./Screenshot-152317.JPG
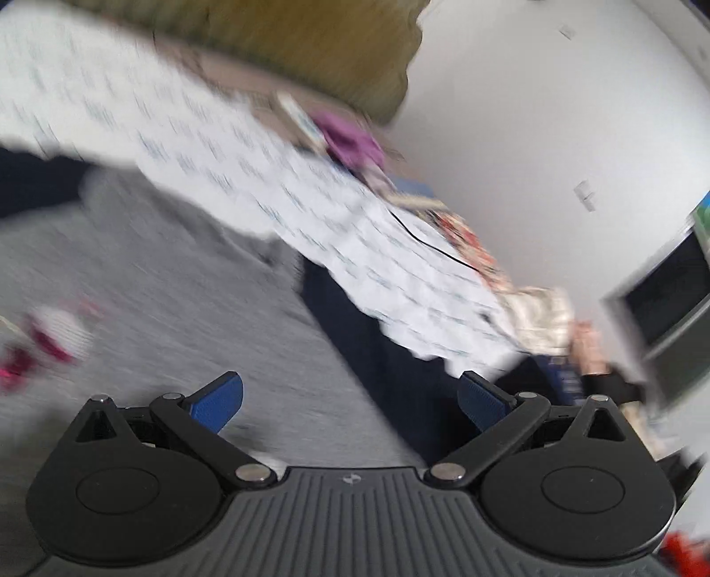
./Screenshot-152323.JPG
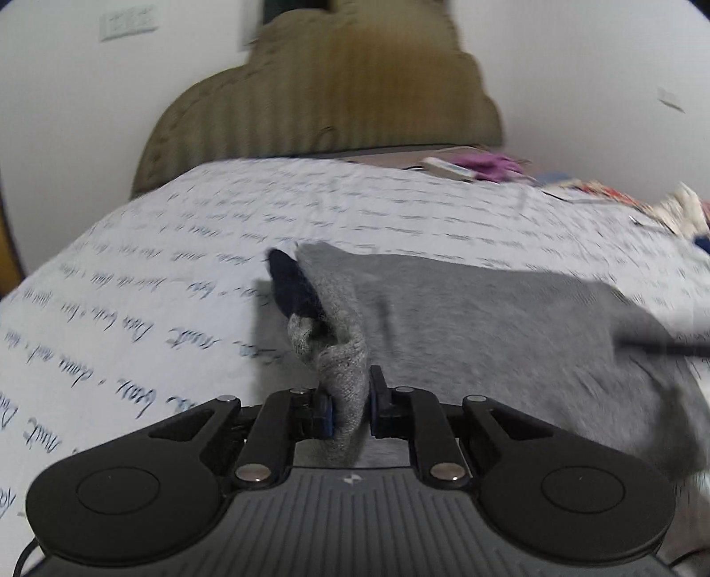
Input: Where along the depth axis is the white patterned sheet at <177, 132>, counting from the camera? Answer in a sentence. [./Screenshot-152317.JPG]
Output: From the lens, the white patterned sheet at <177, 132> is about 290 mm away.
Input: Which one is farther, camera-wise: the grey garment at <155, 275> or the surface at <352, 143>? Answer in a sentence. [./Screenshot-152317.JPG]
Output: Between the grey garment at <155, 275> and the surface at <352, 143>, the greater distance from the camera belongs to the surface at <352, 143>.
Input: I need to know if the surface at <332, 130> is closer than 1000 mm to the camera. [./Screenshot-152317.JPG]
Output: Yes.
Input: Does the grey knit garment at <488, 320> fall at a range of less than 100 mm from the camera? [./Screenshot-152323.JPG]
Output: No.
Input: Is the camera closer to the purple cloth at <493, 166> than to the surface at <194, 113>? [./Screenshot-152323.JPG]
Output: No.
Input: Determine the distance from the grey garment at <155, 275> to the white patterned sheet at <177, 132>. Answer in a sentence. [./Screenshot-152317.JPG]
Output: The vector from the grey garment at <155, 275> to the white patterned sheet at <177, 132> has a length of 202 mm.
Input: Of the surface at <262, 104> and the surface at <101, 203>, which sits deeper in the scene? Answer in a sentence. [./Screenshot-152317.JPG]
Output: Comparing how far the surface at <262, 104> and the surface at <101, 203> are from the camera, the farther is the surface at <262, 104>.
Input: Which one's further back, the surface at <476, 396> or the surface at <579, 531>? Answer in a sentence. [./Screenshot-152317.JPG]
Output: Of the two, the surface at <476, 396> and the surface at <579, 531>, the farther is the surface at <476, 396>.
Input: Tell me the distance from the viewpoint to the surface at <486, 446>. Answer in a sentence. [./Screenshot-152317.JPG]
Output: The surface at <486, 446> has a depth from the camera of 68 mm.
